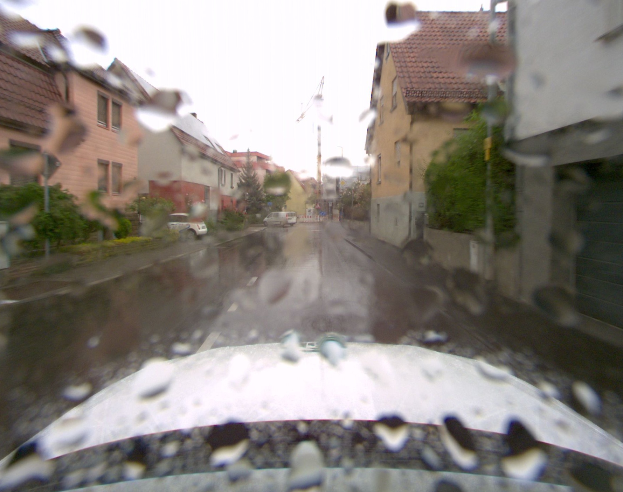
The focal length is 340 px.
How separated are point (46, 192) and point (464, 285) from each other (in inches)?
408

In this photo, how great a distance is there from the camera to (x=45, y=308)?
8.43 m

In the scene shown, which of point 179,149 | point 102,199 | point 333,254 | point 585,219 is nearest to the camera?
point 585,219

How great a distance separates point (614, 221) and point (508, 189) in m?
1.78

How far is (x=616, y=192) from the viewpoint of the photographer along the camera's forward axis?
13.9ft

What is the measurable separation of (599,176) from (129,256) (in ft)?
42.8

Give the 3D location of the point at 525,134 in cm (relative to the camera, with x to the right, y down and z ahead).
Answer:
(335, -174, 520)

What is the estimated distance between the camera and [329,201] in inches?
1970

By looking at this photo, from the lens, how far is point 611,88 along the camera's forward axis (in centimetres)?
364

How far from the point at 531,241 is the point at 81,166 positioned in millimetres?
14637

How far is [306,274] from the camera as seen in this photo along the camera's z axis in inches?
341

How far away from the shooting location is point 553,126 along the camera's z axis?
4.56 meters

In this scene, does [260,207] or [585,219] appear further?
[260,207]

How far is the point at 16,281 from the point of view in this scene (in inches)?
305

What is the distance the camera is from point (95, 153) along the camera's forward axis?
13552 millimetres

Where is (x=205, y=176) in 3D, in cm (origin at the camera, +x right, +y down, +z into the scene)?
(-867, -563, 2721)

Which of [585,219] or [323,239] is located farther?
[323,239]

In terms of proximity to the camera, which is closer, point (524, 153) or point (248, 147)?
point (524, 153)

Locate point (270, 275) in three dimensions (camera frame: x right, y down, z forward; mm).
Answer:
(-1062, 716, 8732)

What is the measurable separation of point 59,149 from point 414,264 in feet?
40.9

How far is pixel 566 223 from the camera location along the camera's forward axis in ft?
16.1

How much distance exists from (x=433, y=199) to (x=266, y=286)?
494 centimetres

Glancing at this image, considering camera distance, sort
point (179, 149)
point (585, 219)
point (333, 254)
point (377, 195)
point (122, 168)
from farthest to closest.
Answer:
point (333, 254), point (179, 149), point (377, 195), point (122, 168), point (585, 219)
